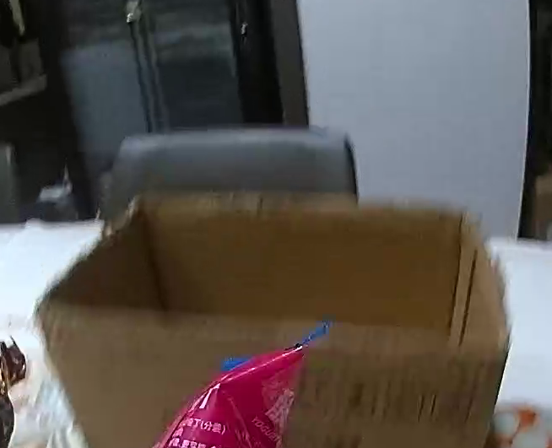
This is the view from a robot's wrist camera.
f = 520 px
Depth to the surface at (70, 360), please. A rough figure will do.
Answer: 249 mm
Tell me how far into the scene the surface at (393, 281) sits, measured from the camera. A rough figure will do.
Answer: 347 mm
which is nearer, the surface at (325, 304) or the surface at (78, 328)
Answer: the surface at (78, 328)
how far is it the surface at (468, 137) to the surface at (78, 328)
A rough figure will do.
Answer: 1271 mm
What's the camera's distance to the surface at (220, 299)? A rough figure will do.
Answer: 388 mm
